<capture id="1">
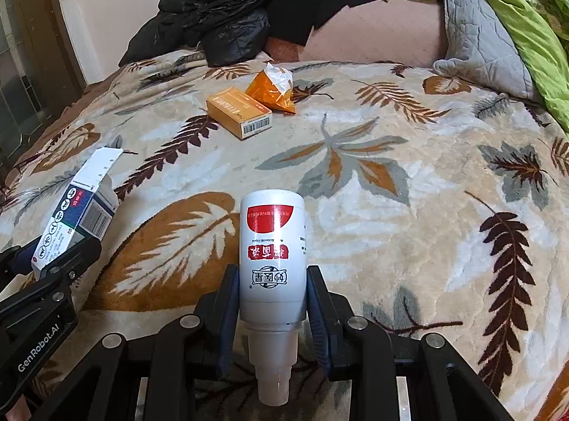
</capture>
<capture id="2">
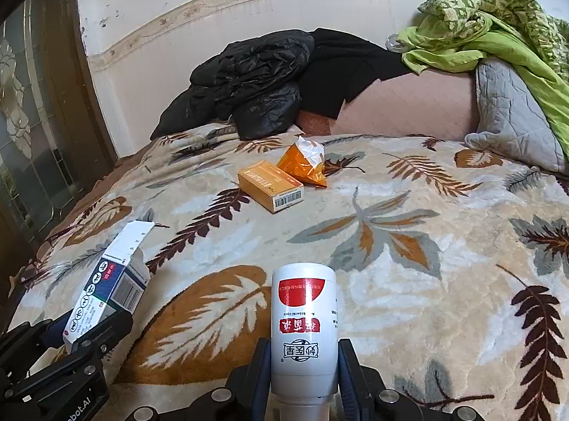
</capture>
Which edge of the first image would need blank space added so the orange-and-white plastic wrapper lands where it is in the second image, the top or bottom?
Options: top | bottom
top
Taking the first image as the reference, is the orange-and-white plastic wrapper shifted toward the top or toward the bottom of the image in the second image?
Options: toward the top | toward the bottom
toward the bottom
